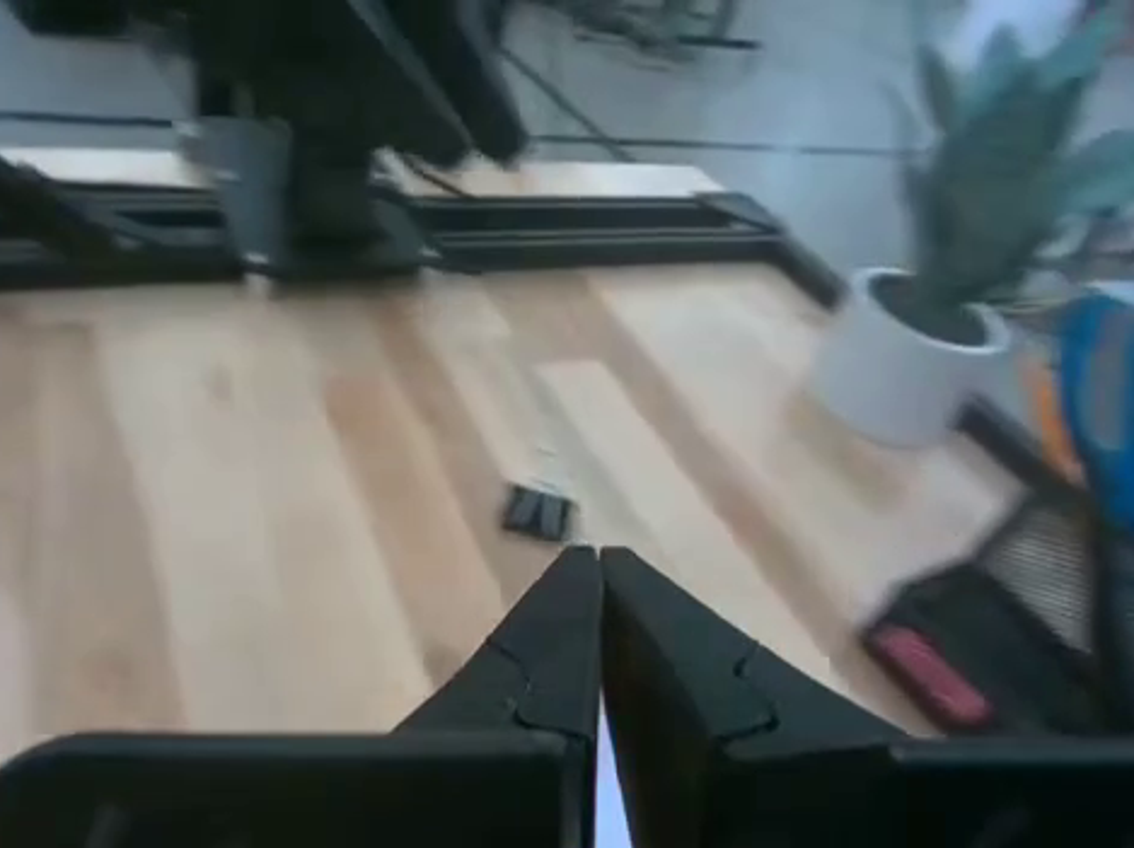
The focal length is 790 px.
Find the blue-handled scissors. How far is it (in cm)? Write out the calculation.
Position in the image: (1125, 462)
Edge pixels: (1117, 302), (1123, 527)
Apparent size = sqrt((1123 - 1117)^2 + (527 - 302)^2) = 225 px
Real size ≈ 9.4 cm
Depth = focal length * real size / apparent size = 790 * 9.4 / 225 = 33.0 cm
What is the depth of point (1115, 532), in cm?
31.5
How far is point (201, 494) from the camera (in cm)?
34.6
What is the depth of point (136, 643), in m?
0.288
